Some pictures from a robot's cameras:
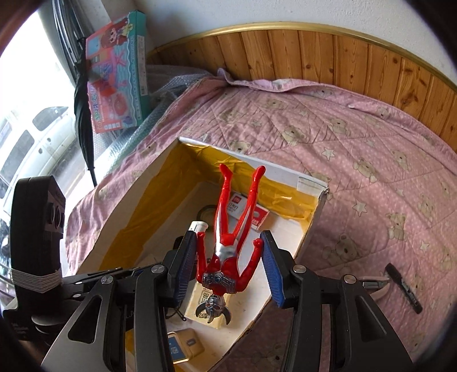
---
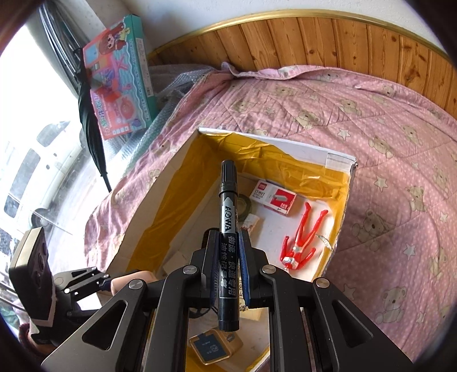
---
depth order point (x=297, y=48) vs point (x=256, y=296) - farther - Point (x=297, y=48).
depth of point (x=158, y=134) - 53 cm.
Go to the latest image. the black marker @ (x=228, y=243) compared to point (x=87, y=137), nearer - The black marker @ (x=228, y=243).
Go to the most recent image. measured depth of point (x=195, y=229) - 30 cm.
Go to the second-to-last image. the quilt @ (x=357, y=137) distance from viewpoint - 31 cm.
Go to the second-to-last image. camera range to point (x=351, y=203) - 25 cm.
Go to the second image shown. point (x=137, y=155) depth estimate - 52 cm.
